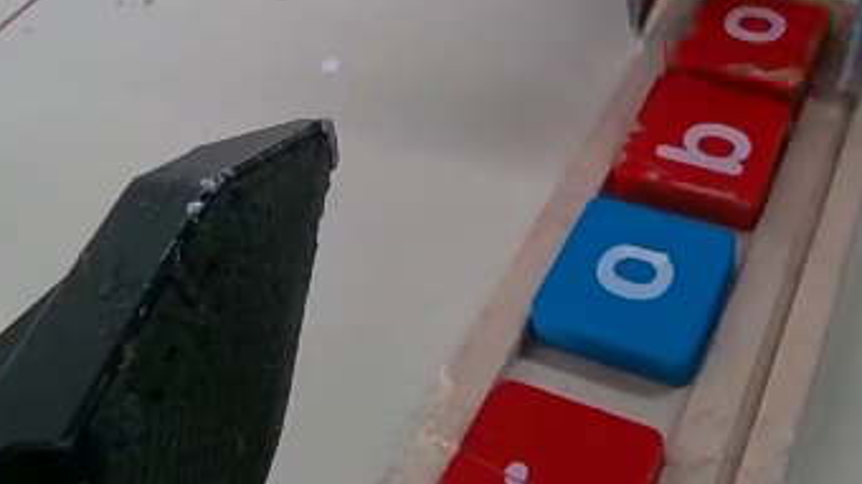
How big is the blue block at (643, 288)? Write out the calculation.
Actual span ≈ 3.2 cm
Endpoints: (558, 257), (717, 316)
Span in the image = sqrt((717 - 558)^2 + (316 - 257)^2) = 170 px
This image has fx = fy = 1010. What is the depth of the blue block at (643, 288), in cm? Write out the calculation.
Distance = focal length * actual span / span in the image = 1010 * 3.2 / 170 = 19.0 cm
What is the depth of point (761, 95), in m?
0.226
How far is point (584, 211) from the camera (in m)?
0.203
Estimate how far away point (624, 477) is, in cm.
15.8
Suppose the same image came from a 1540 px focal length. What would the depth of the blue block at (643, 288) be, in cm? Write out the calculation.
Distance = focal length * actual span / span in the image = 1540 * 3.2 / 170 = 29.0 cm
